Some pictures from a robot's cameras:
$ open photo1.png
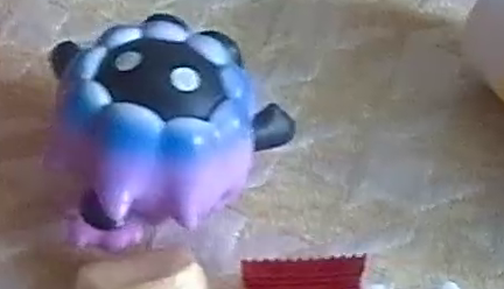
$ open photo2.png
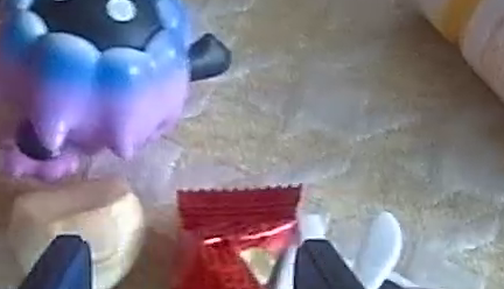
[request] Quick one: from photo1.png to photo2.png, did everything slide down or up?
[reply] up
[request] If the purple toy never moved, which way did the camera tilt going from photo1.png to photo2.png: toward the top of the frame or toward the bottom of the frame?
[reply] toward the bottom of the frame
